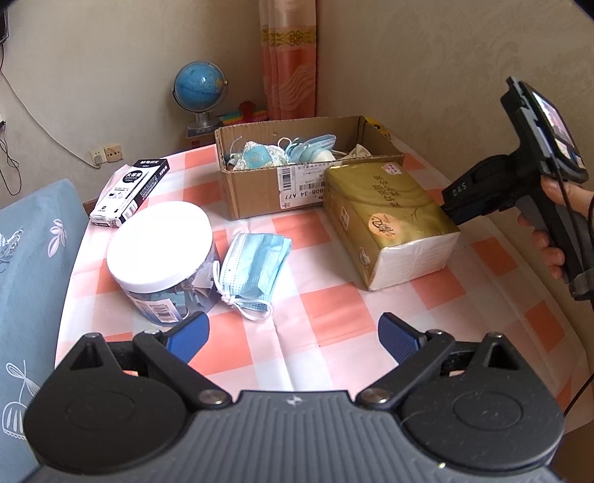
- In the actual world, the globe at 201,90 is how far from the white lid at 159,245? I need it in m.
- 0.916 metres
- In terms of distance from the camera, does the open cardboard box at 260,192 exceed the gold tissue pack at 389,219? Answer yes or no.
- yes
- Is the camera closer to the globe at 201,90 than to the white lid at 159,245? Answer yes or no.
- no
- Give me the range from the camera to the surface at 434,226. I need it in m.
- 0.231 metres
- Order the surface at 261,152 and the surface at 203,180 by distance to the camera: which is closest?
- the surface at 261,152
